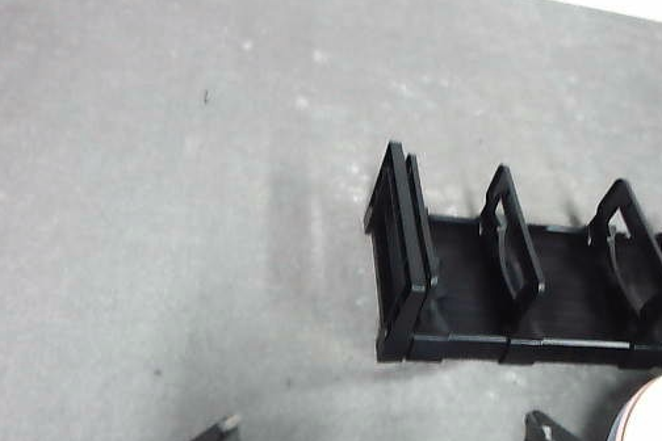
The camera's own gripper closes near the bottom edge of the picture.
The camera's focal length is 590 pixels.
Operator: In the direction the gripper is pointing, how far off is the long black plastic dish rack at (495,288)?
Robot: 28.6 centimeters.
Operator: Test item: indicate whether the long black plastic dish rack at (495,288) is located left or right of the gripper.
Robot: Right.
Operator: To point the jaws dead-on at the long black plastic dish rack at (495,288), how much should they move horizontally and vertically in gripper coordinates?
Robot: Right 7.7 centimeters, down 7.4 centimeters.
